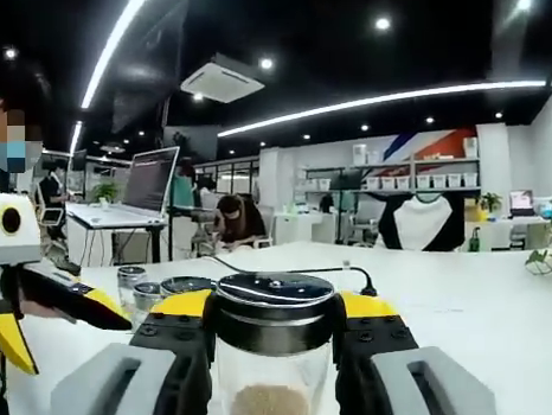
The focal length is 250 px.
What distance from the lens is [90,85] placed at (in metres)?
2.72

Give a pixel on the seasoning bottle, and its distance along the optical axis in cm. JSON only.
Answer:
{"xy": [269, 371], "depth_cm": 9.0}

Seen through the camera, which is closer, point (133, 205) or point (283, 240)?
point (133, 205)

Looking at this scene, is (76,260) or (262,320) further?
(76,260)

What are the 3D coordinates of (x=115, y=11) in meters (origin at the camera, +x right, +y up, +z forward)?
(-1.815, 2.115, 1.690)

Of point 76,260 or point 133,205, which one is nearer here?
point 133,205

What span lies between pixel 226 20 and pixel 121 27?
1.19m

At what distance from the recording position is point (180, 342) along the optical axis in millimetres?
66

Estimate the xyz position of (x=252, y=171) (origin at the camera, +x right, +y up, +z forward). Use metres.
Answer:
(-0.545, 0.848, 5.842)

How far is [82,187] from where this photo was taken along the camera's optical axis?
11.303 feet

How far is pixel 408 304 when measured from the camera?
1.371 feet

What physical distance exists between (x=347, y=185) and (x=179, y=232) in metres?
2.72

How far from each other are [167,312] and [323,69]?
3.80 m

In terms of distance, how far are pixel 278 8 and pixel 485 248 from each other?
10.860 ft

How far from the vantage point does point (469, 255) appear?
2.402ft

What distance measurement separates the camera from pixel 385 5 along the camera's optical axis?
1.76 meters

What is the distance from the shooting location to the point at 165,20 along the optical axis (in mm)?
634

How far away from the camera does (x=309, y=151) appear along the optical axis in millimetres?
5532
